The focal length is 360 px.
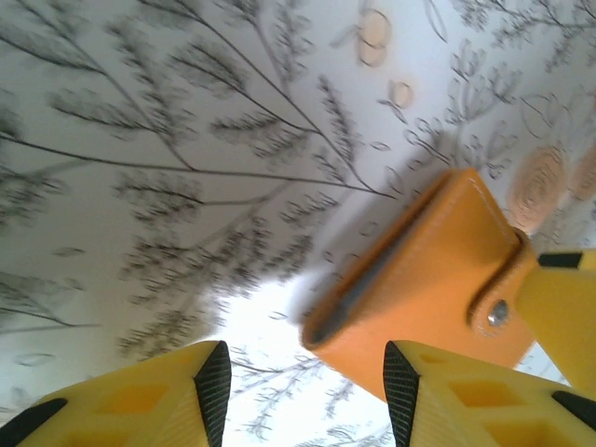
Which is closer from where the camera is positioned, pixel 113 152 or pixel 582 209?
pixel 113 152

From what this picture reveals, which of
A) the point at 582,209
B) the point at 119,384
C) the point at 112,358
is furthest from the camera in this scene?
the point at 582,209

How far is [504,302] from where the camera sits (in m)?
0.129

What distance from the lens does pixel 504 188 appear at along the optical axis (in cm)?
14.4

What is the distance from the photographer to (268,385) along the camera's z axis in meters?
0.119

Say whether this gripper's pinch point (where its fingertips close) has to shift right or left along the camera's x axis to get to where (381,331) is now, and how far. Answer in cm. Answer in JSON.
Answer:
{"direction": "right", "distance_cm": 2.3}

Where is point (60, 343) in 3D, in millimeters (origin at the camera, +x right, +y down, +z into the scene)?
(-57, 28, 84)

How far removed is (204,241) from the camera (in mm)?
93

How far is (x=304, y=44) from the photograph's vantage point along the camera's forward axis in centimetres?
8.9

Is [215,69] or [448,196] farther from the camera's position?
[448,196]

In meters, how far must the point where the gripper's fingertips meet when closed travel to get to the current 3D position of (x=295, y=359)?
0.029

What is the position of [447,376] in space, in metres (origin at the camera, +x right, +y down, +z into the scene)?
(0.028, 0.029, 0.069)

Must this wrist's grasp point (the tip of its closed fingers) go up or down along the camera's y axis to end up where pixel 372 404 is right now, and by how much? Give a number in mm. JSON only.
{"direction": "down", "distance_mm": 40}

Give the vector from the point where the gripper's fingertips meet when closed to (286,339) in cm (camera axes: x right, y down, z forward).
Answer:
(-0.7, 0.3, 2.2)

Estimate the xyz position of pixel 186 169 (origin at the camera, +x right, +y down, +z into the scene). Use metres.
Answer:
(-0.027, -0.013, 0.085)

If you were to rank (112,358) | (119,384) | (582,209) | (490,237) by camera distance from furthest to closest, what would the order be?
(582,209) > (490,237) > (112,358) > (119,384)

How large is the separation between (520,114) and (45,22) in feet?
0.477

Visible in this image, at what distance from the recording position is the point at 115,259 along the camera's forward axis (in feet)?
0.276

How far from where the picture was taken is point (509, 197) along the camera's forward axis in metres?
0.147

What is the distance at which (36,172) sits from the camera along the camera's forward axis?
72mm

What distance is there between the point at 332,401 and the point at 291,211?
80mm

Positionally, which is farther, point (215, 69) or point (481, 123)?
point (481, 123)

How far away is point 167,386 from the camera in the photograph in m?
0.069

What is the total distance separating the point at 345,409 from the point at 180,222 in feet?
0.334

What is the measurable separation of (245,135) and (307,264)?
1.69 inches

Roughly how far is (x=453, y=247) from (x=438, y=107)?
0.146 feet
